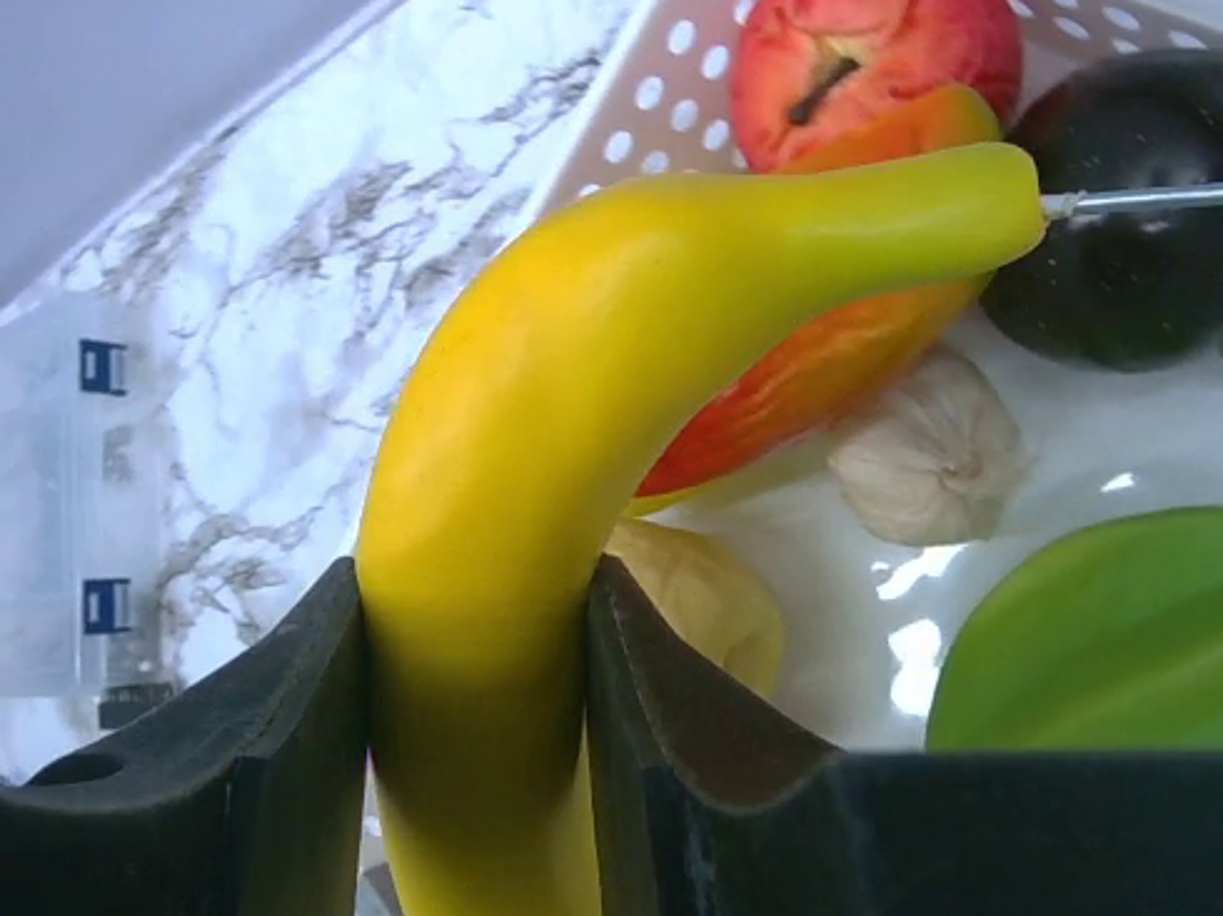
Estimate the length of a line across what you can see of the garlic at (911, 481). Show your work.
Actual span ≈ 4.2 cm
Opposite edges: (859, 523), (1004, 408)
Span in the image = √((1004 − 859)² + (523 − 408)²) = 185 px
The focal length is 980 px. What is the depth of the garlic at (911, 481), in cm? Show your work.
Depth = focal length × actual span / span in the image = 980 × 4.2 / 185 = 22.2 cm
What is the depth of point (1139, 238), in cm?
18.1
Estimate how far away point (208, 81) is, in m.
0.466
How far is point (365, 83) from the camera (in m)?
0.425
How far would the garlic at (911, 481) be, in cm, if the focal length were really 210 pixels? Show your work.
Depth = focal length × actual span / span in the image = 210 × 4.2 / 185 = 4.8 cm
